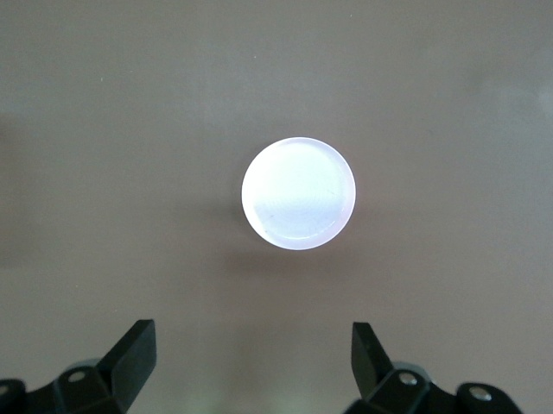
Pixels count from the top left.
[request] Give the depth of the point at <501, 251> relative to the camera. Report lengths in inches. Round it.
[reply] 23 inches
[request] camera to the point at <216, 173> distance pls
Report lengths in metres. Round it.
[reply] 0.55 metres
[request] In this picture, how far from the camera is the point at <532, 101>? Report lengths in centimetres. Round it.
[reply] 55 centimetres
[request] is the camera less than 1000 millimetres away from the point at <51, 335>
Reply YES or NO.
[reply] YES
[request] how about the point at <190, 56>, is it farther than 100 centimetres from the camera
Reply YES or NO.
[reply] NO
